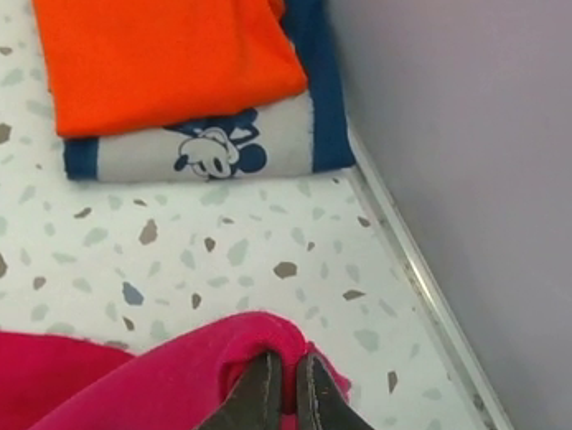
range to pixel column 152, row 262:
20.1 inches
farther of pixel column 330, row 243 and pixel column 66, row 345:
pixel column 330, row 243
depth of pixel column 7, row 107:
21.4 inches
estimated depth of pixel column 68, row 378:
18.1 inches
pixel column 66, row 32 distance to camera:
20.6 inches
distance camera to pixel column 386, row 308:
20.8 inches
